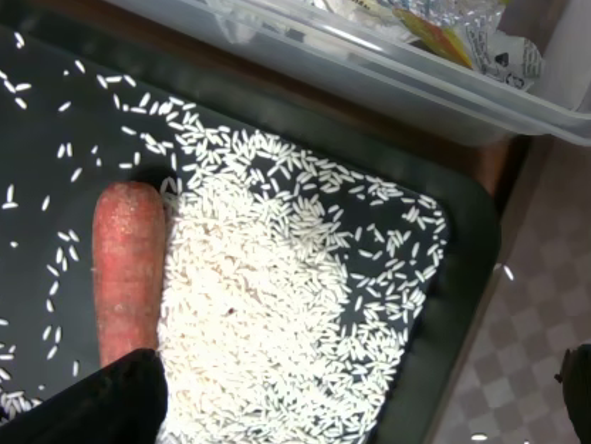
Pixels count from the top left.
With the printed wrapper as the fixed target, is the rice moved down or up in the image?
=> Up.
The black tray at 466,279 stays where it is. Does the rice need to be moved left or right to reach it?
=> Right.
With the wrist camera held in place, toward which side should the printed wrapper be moved to centre it horizontally in the image?
=> Left.
